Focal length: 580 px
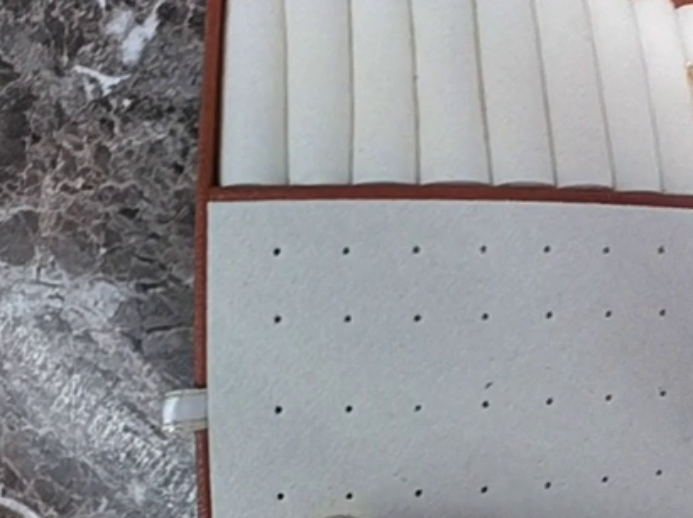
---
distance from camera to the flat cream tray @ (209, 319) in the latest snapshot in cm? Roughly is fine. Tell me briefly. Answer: The flat cream tray @ (209, 319) in the latest snapshot sits about 12 centimetres away.
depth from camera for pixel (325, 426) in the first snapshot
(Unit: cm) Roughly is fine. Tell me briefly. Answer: Looks like 12 centimetres.
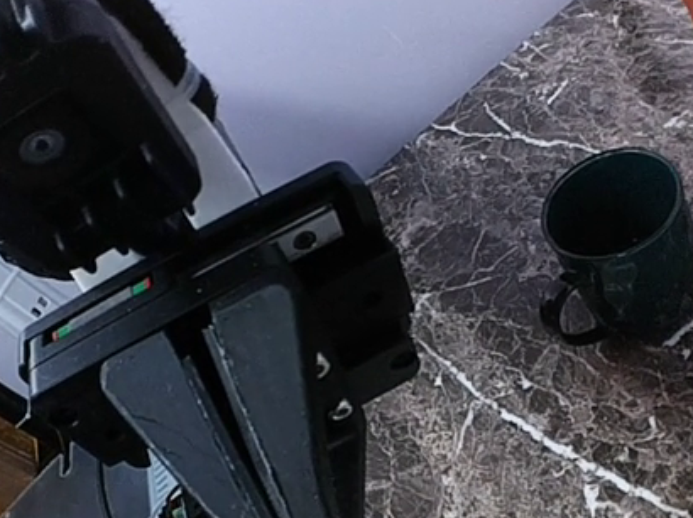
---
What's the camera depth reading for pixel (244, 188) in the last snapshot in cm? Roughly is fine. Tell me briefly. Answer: Estimated at 18 centimetres.
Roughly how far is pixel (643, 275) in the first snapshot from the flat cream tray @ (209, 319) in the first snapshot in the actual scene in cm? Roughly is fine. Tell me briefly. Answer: About 10 centimetres.
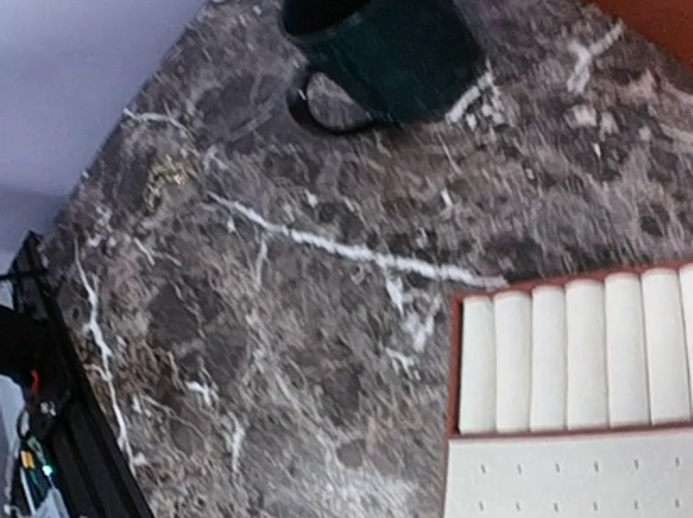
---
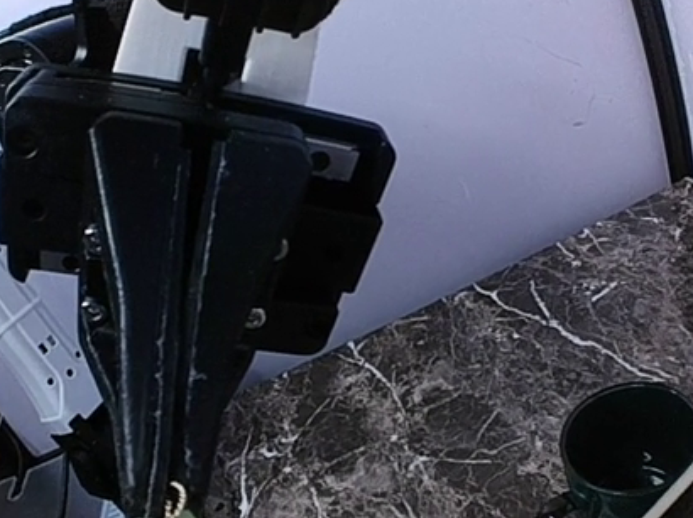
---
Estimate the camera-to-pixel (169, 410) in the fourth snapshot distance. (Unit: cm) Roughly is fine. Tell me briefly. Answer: 9 centimetres, roughly.
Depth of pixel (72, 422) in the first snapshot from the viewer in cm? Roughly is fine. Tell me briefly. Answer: Around 14 centimetres.
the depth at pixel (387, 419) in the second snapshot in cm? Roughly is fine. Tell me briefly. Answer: I'd estimate 42 centimetres.
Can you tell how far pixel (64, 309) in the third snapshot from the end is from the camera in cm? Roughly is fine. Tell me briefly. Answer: 14 centimetres from the camera.
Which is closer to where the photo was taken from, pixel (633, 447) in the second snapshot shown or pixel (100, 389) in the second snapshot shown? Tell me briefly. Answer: I'd say pixel (100, 389) in the second snapshot shown.
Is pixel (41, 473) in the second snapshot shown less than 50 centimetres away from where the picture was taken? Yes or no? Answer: No.
